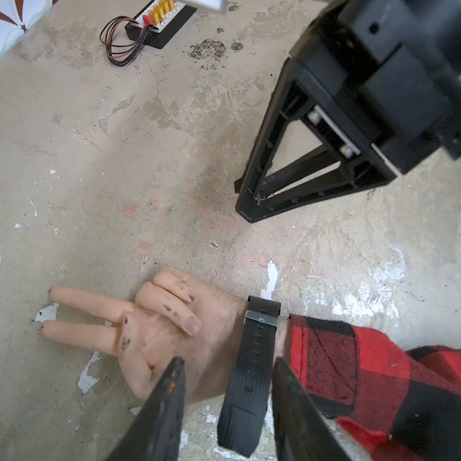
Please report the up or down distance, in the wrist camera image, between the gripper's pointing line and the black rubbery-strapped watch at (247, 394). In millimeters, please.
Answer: down: 47 millimetres
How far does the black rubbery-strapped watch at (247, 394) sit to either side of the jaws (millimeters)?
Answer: right: 9 millimetres
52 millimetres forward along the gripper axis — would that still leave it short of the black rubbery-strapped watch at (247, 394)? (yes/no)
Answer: no
